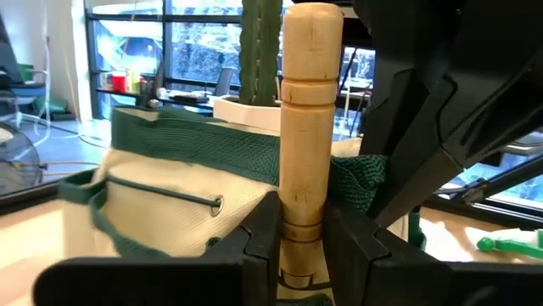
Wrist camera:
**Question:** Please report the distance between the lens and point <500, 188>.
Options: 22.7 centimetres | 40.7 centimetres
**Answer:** 40.7 centimetres

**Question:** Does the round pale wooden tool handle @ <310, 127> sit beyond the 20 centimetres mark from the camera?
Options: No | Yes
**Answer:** No

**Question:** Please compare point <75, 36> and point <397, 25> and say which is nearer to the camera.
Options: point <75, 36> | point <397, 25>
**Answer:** point <397, 25>

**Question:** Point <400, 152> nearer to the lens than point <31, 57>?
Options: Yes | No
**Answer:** Yes

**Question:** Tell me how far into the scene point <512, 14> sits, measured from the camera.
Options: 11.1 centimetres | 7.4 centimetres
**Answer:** 7.4 centimetres

